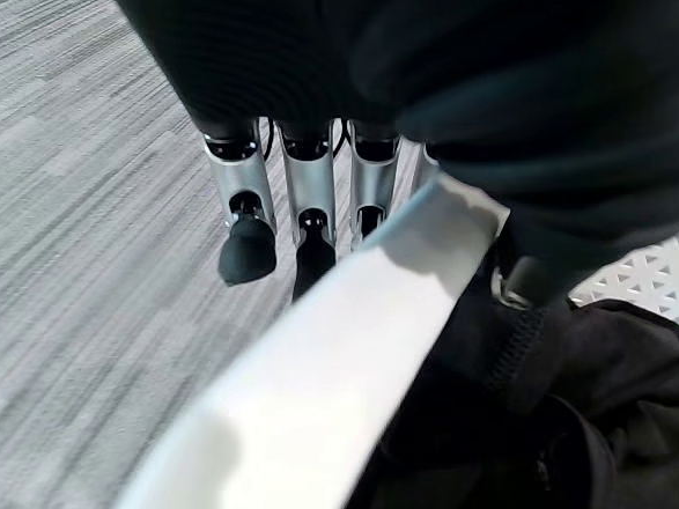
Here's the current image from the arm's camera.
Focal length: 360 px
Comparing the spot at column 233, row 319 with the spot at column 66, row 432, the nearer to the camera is the spot at column 66, row 432.
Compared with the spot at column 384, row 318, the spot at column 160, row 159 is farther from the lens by 68.6 centimetres.
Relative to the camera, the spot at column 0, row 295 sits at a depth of 53.7 centimetres.
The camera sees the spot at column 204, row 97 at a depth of 6.5 centimetres.
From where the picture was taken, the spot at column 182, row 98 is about 6.8 centimetres away.
